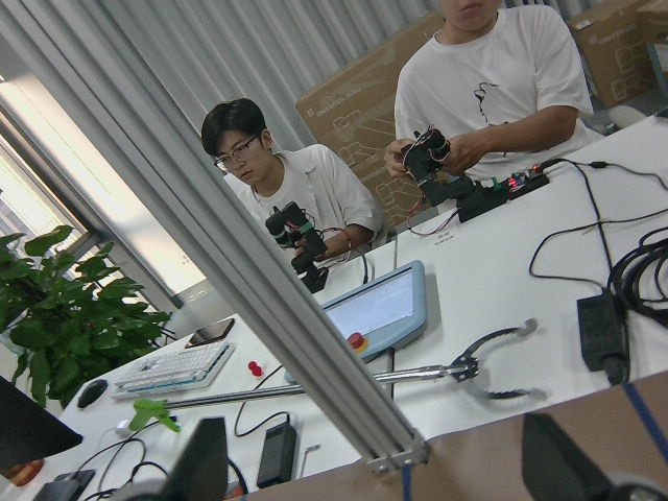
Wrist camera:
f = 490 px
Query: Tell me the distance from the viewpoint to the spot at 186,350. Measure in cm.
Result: 128.1 centimeters.
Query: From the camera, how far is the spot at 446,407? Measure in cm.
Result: 67.1 centimeters.
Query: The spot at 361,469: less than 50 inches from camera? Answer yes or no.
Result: Yes.
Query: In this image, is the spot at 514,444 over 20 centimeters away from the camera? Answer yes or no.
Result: Yes.
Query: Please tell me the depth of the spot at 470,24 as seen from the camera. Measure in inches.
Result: 49.7 inches.
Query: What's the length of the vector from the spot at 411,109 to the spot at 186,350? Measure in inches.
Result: 37.0 inches.
